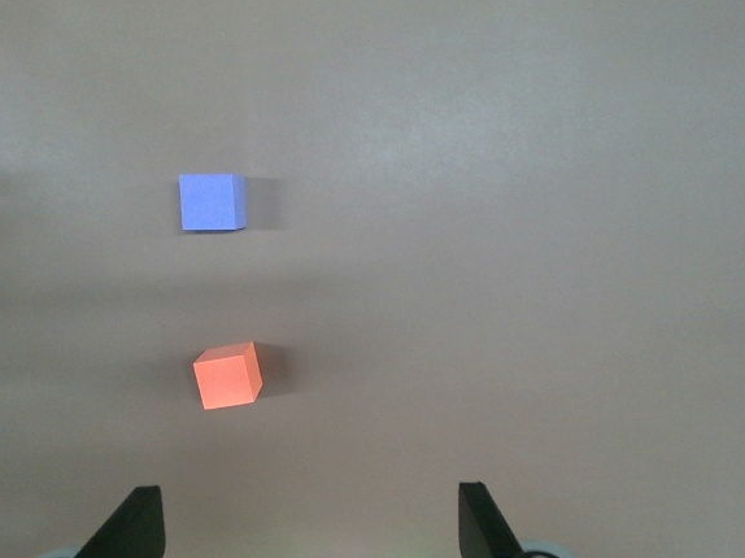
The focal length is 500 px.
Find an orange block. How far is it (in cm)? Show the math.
Pixel: (229, 376)
Edges: (197, 383), (260, 370)
Apparent size = √((260 - 197)² + (383 - 370)²) = 64 px
True size ≈ 7.7 cm
Depth = focal length · true size / apparent size = 500 · 7.7 / 64 = 60.2 cm
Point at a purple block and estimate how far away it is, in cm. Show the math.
Pixel: (210, 201)
Edges: (212, 174), (212, 231)
Apparent size = 231 - 174 = 57 px
True size ≈ 6.2 cm
Depth = focal length · true size / apparent size = 500 · 6.2 / 57 = 54.4 cm
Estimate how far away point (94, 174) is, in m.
0.60
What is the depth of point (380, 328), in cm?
64.5
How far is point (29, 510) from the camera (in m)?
0.71
